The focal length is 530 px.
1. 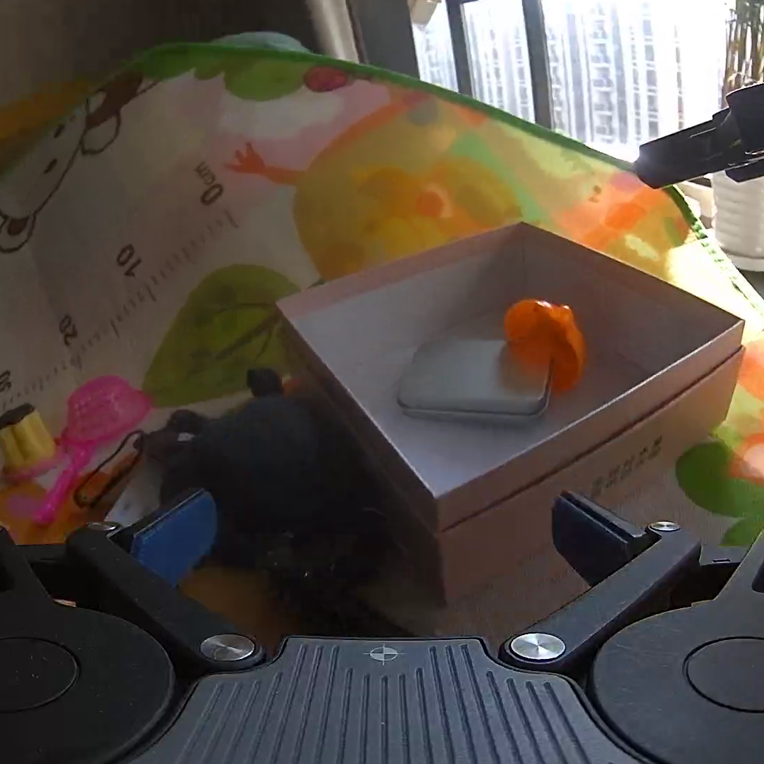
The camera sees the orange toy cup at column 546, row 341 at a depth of 32 centimetres.
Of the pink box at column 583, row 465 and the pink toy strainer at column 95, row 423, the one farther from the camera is the pink toy strainer.
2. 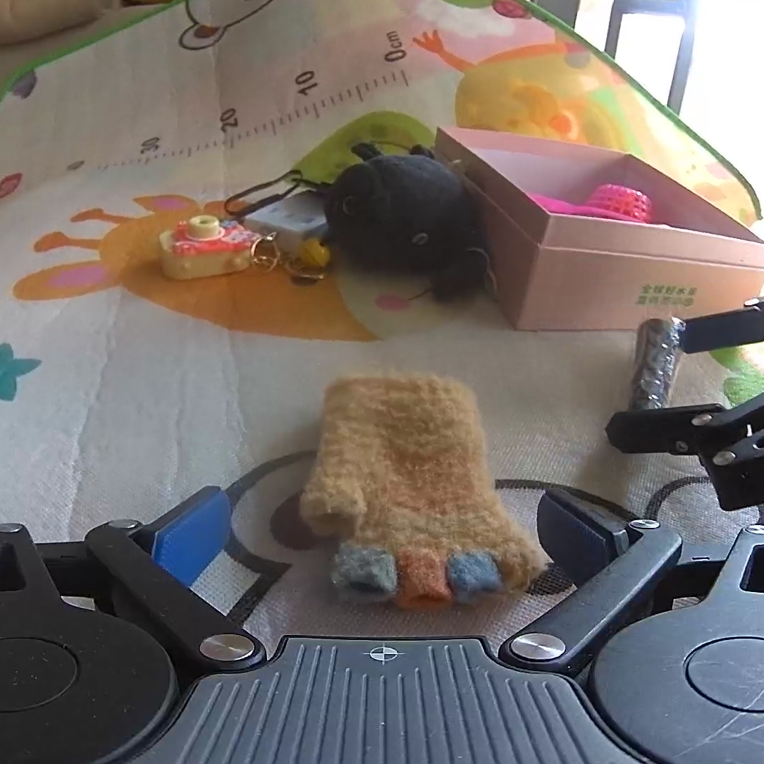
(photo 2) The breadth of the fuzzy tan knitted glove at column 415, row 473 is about 6 centimetres.
